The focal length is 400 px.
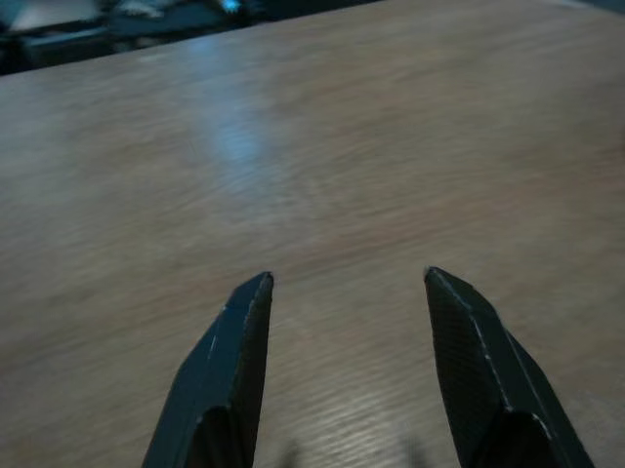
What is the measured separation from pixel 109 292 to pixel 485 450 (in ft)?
0.614

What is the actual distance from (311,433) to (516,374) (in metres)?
0.098

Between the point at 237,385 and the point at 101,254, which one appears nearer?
the point at 237,385

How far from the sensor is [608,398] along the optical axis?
0.482ft

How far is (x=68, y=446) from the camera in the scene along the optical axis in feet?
0.486

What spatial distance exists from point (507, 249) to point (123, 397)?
7.42 inches

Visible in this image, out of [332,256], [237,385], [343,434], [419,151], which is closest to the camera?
[237,385]

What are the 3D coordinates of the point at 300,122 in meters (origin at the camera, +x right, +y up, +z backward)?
(-0.013, 0.086, -0.314)

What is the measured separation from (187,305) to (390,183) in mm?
137

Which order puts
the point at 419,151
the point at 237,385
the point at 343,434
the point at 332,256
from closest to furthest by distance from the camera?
1. the point at 237,385
2. the point at 343,434
3. the point at 332,256
4. the point at 419,151

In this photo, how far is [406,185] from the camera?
0.801ft

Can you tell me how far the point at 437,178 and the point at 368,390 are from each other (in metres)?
0.142

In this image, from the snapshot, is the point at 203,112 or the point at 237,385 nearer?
the point at 237,385

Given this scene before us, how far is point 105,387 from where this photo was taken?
6.45 inches

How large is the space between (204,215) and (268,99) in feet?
0.510

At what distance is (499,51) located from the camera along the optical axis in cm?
38.4

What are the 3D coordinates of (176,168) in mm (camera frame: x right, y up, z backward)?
(-99, 45, -280)

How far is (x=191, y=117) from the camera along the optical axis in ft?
1.104

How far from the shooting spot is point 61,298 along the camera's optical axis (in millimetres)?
201

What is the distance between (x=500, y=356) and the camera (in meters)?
0.071

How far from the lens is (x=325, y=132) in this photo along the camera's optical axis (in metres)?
0.299

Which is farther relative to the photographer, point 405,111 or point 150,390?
point 405,111

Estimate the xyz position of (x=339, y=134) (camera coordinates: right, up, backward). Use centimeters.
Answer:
(1.7, 7.2, -29.4)
